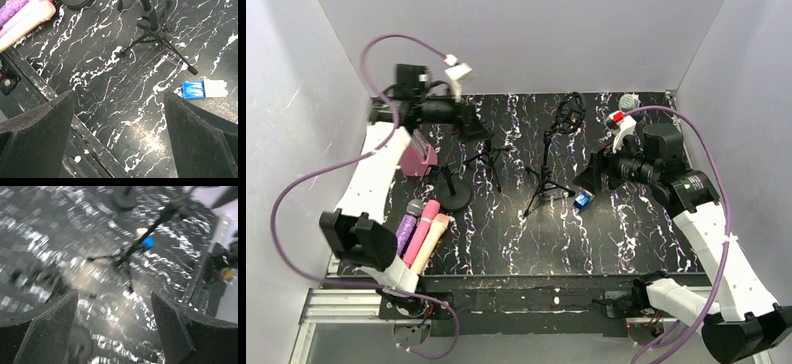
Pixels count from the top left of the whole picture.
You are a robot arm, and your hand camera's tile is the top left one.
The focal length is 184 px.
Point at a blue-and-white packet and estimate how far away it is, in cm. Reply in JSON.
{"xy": [203, 89], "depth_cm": 34.2}
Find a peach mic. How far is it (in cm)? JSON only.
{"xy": [22, 26], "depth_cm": 52.3}
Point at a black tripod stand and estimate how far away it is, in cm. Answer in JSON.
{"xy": [151, 26], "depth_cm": 30.1}
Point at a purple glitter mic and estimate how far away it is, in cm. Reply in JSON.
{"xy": [10, 10], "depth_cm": 54.7}
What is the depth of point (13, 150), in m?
0.064
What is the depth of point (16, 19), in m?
0.529
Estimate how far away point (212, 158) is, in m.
0.070
